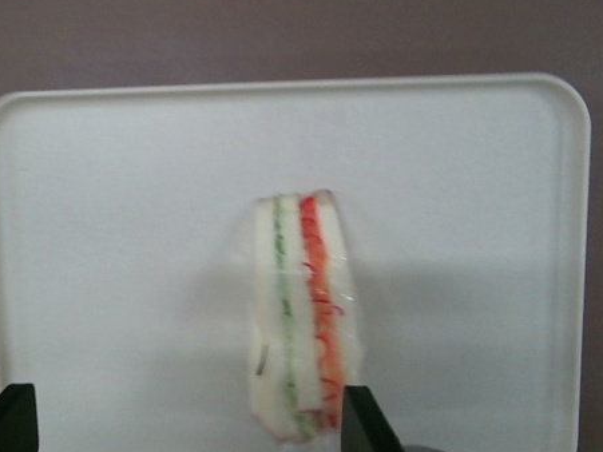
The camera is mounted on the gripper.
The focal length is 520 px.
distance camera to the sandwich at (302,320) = 28.5 centimeters
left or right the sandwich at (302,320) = right
